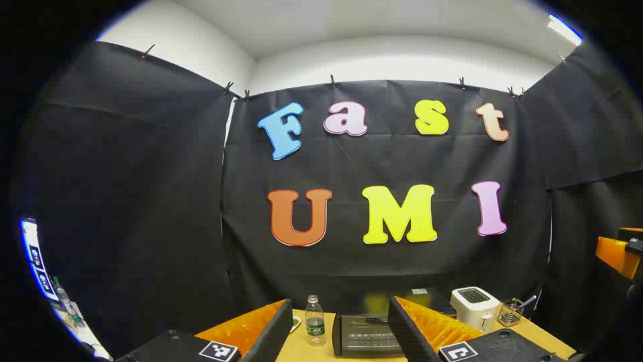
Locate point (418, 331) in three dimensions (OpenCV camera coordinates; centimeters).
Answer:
(4.9, 8.8, 7.6)

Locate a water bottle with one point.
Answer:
(315, 321)

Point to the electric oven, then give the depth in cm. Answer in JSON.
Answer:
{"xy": [366, 331], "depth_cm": 42.8}

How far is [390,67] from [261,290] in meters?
1.740

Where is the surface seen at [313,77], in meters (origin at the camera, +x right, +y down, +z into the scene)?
(-0.075, -0.844, 1.371)

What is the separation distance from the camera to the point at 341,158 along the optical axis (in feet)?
3.510

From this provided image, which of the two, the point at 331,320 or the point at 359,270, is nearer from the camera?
the point at 331,320

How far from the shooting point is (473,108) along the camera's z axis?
998mm

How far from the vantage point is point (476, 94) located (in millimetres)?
1013

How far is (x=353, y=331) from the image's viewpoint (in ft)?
1.419

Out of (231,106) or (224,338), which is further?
(231,106)

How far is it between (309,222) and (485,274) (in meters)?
0.950

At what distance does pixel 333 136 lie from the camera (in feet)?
3.619

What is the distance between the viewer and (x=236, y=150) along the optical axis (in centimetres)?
112.7

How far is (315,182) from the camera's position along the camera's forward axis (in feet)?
3.484

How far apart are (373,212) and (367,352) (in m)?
0.698

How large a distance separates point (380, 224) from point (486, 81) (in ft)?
4.548

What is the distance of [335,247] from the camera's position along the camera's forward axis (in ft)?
3.134

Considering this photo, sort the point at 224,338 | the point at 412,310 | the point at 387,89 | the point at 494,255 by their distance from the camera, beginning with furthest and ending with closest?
the point at 387,89
the point at 494,255
the point at 412,310
the point at 224,338
